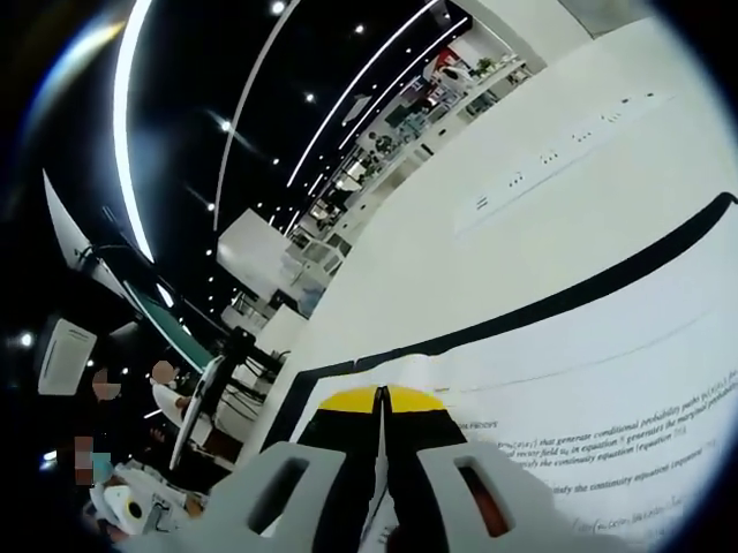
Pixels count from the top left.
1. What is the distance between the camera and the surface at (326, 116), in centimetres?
420.9 centimetres.
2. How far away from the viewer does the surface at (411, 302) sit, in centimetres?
21.3 centimetres.
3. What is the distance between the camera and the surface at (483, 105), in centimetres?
303.3 centimetres.
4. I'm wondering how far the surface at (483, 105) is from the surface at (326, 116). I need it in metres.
3.133 metres.
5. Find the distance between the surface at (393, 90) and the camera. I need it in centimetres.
477.1 centimetres.
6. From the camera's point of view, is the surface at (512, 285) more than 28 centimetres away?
No.
